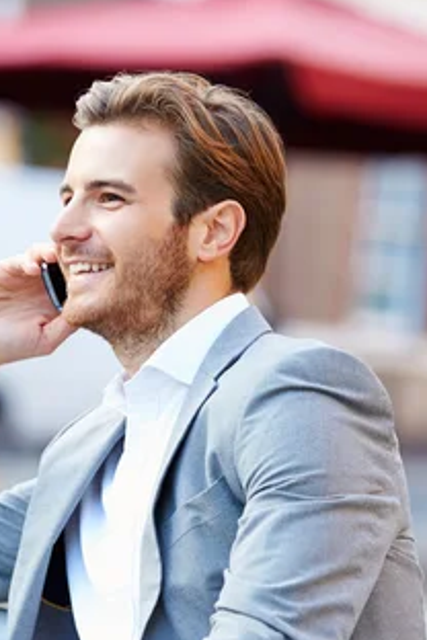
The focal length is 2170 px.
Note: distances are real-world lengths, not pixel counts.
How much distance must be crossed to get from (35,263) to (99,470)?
406mm

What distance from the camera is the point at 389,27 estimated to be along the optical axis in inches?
417

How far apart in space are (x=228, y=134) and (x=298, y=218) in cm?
2001

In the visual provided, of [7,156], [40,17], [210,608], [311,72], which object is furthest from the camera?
[7,156]

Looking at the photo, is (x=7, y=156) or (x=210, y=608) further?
(x=7, y=156)

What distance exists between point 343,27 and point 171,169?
7158 millimetres

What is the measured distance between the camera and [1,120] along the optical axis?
2058cm

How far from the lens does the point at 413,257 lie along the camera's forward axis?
23953 millimetres

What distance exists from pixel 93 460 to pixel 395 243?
69.2 feet

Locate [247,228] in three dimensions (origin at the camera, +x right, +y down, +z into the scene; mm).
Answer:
(46, -123, 2929)

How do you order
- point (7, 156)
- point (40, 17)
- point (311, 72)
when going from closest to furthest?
point (311, 72)
point (40, 17)
point (7, 156)

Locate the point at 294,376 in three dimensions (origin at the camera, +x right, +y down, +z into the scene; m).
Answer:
(0.10, 0.07, 2.68)

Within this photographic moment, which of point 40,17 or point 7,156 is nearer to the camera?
point 40,17

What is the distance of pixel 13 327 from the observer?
10.5 ft

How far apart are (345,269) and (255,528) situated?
2074 centimetres

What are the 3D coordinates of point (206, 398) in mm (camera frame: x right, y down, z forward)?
(-9, 102, 2805)

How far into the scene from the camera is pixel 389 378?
68.5 ft

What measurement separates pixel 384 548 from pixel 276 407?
0.22 meters

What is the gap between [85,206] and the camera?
9.48 feet

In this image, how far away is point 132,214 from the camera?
2.86 metres

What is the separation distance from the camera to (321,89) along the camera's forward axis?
927 cm

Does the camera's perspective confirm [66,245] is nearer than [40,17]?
Yes

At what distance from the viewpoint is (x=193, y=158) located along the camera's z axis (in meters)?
2.86
